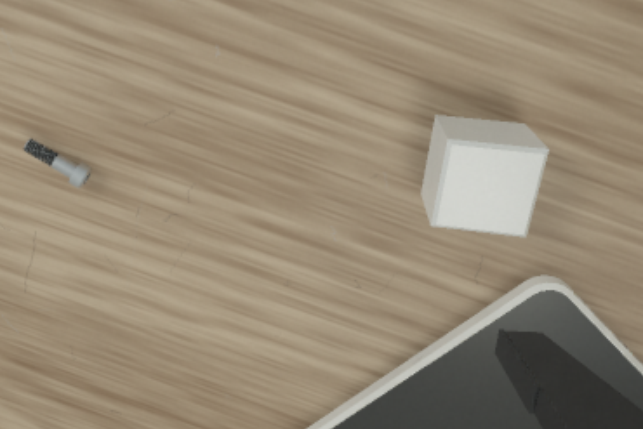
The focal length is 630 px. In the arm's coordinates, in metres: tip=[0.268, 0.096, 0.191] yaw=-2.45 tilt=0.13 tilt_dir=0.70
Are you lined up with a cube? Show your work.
Cube: at (482, 176)
Where the gripper would land: (266, 123)
Gap right in the picture ≈ 0.069 m
Gap up in the picture ≈ -0.003 m
Picture right, in the arm's axes = (cos(yaw), sin(yaw)) = (cos(-2.45), sin(-2.45)) = (-0.770, -0.638)
Picture up, in the arm's axes = (-sin(yaw), cos(yaw)) = (0.638, -0.770)
Move = gap right · picture right + gap up · picture up = 0.069 · (-0.770, -0.638) + (-0.003) · (0.638, -0.770) = (-0.055, -0.042) m
New position = tip + move = (0.268, 0.096) + (-0.055, -0.042) = (0.213, 0.054) m
Distance to move = √((-0.055)² + (-0.042)²) = 0.069 m
Lined up (within 0.02 m)? 0.069 ≥ 0.02, so no
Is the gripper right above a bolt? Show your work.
Bolt: at (59, 164)
Where the gripper would land: (266, 123)
Gap right in the picture ≈ -0.074 m
Gap up in the picture ≈ -0.018 m
Picture right, in the arm's axes = (cos(yaw), sin(yaw)) = (cos(-2.45), sin(-2.45)) = (-0.770, -0.638)
Picture up, in the arm's axes = (-sin(yaw), cos(yaw)) = (0.638, -0.770)
Move = gap right · picture right + gap up · picture up = -0.074 · (-0.770, -0.638) + (-0.018) · (0.638, -0.770) = (0.045, 0.061) m
New position = tip + move = (0.268, 0.096) + (0.045, 0.061) = (0.313, 0.157) m
Distance to move = √(0.045² + 0.061²) = 0.076 m
Lined up (within 0.02 m)? 0.076 ≥ 0.02, so no
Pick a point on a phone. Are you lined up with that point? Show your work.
Phone: at (447, 426)
Where the gripper would land: (266, 123)
Gap right in the picture ≈ 0.076 m
Gap up in the picture ≈ -0.116 m
Picture right, in the arm's axes = (cos(yaw), sin(yaw)) = (cos(-2.45), sin(-2.45)) = (-0.770, -0.638)
Picture up, in the arm's axes = (-sin(yaw), cos(yaw)) = (0.638, -0.770)
Move = gap right · picture right + gap up · picture up = 0.076 · (-0.770, -0.638) + (-0.116) · (0.638, -0.770) = (-0.133, 0.041) m
New position = tip + move = (0.268, 0.096) + (-0.133, 0.041) = (0.135, 0.137) m
Distance to move = √((-0.133)² + 0.041²) = 0.139 m
Lined up (within 0.02 m)? 0.139 ≥ 0.02, so no
